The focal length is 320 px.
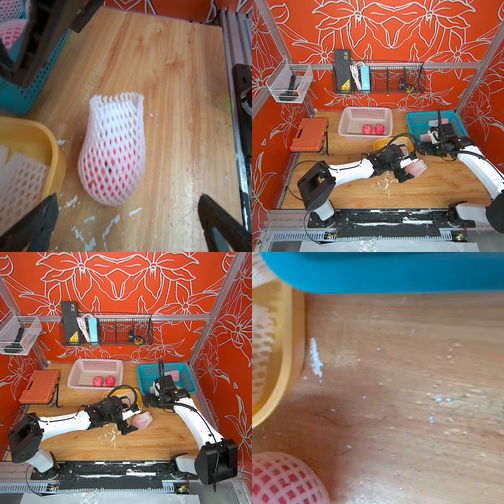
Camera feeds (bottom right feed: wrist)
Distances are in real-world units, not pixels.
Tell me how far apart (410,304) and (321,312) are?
0.06 meters

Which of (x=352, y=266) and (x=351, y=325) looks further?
(x=351, y=325)

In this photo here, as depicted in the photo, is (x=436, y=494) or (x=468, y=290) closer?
(x=468, y=290)

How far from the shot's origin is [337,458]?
0.24 meters

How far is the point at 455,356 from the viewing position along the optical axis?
23.1cm

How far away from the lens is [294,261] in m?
0.13

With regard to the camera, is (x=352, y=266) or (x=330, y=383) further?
(x=330, y=383)

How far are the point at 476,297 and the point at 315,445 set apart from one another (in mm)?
150

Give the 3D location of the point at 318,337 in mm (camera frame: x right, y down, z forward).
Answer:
(-47, -29, 237)

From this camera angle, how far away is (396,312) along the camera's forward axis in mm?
232

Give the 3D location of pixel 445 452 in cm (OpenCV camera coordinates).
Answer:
(4.3, 4.7, 23.6)

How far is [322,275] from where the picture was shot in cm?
12.9

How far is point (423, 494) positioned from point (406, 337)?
0.336 feet

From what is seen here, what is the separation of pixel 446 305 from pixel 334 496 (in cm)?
15.2

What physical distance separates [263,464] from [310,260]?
0.399 feet

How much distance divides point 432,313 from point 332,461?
123 mm

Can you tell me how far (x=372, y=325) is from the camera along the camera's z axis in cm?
23.3

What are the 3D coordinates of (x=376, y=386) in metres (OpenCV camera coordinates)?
(-0.003, 0.005, 0.236)

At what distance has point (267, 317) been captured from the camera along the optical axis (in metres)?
0.20

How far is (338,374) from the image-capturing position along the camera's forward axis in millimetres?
238

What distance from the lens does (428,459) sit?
237mm
